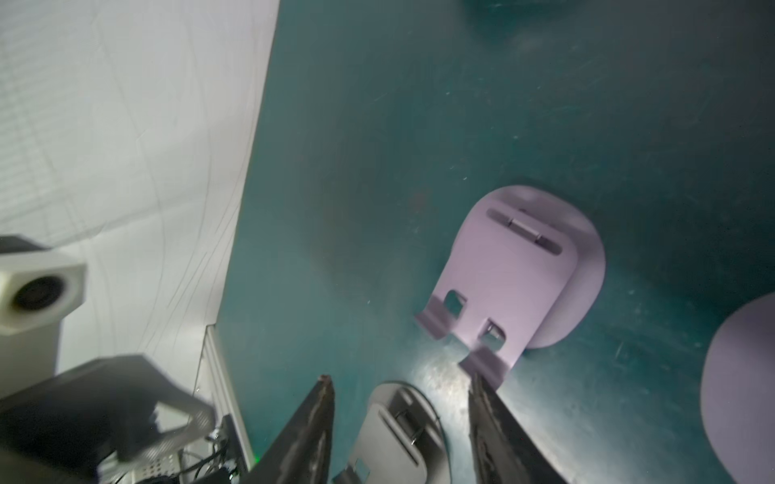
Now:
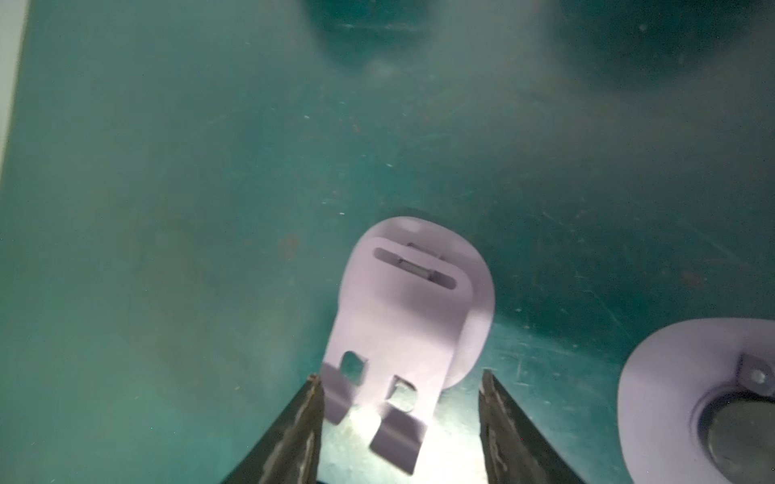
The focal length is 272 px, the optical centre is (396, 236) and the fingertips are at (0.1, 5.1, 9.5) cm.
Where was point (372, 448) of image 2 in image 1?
[460, 365]
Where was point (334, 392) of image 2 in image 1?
[437, 318]
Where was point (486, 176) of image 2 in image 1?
[620, 150]
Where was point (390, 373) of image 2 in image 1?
[485, 315]
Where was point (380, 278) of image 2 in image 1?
[489, 235]
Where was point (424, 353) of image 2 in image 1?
[518, 307]
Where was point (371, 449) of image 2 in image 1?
[459, 365]
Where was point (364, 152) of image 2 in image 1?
[493, 124]
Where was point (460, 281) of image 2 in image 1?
[566, 249]
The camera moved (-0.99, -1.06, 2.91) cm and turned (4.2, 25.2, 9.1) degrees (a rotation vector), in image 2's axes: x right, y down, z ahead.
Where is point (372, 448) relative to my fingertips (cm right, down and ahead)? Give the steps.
Same point in image 1: (460, 365)
Lens distortion: small
Corrected for the turn = (460, 365) rotated by (-4.2, -25.2, -9.1) degrees = (361, 385)
Shift in y = 385 − 448 = -63 px
Pixels from centre = 385 − 236 = 149 px
Depth = (focal length × move down − pixels from centre × move ahead) / shift = (272 × (-1.06) − 149 × 2.91) / (-63) = (-288.32 − 433.59) / (-63) = -721.91 / (-63) = 11.5 cm
Right of the camera ≈ -1.0 cm
Down from the camera ≈ 8.4 cm
Offset = (right, down, depth) − fingertips = (-1.0, 8.4, 11.5) − (0.1, 5.1, 9.5) = (-1.1, 3.3, 2.0) cm
Between the fingers? no
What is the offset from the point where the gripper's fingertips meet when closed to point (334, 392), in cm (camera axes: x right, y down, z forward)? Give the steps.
Same point in image 1: (437, 318)
Lens distortion: small
Corrected for the turn = (437, 318) rotated by (-4.2, -25.2, -9.1) degrees = (330, 344)
Shift in y = 344 − 392 = -48 px
Pixels from centre = 344 − 236 = 108 px
Depth = (focal length × move down − pixels from centre × move ahead) / shift = (272 × (-1.06) − 108 × 2.91) / (-48) = (-288.32 − 314.28) / (-48) = -602.6 / (-48) = 12.6 cm
Right of the camera ≈ -2.9 cm
Down from the camera ≈ 6.8 cm
Offset = (right, down, depth) − fingertips = (-2.9, 6.8, 12.6) − (0.1, 5.1, 9.5) = (-3.0, 1.7, 3.1) cm
Between the fingers? no
